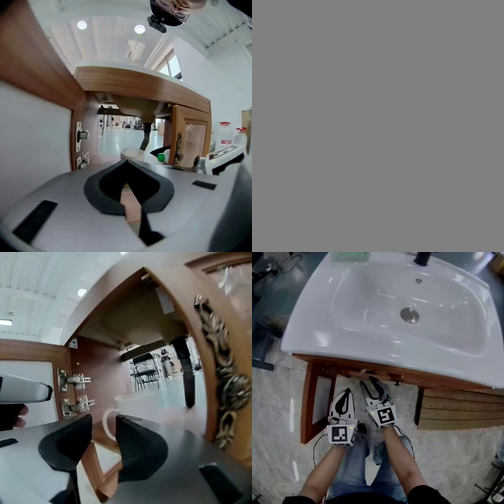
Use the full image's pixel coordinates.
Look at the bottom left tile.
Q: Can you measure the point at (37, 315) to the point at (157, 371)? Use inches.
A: About 136.1 inches.
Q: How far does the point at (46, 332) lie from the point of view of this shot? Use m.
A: About 1.881 metres.
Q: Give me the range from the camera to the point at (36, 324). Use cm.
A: About 152.2 centimetres.
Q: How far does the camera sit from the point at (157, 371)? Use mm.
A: About 1882 millimetres.
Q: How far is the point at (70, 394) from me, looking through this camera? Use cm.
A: About 20.0 centimetres.
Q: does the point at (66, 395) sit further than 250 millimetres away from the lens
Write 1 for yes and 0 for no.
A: 0
